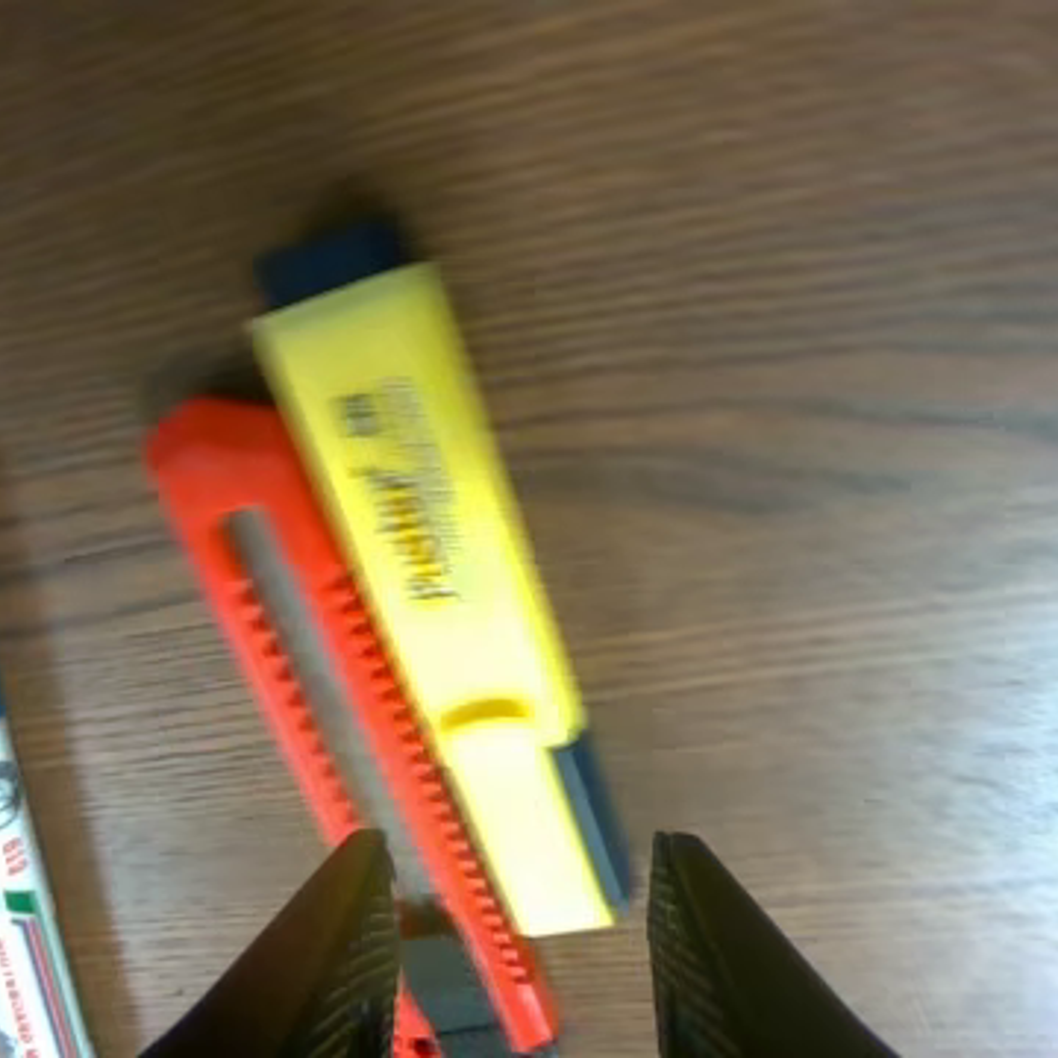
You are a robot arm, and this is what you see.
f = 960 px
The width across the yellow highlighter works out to 2.4 centimeters.
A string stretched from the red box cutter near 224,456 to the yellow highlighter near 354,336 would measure 3.0 centimeters.
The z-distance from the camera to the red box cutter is 14.3 centimeters.
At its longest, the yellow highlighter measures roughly 11.5 centimeters.
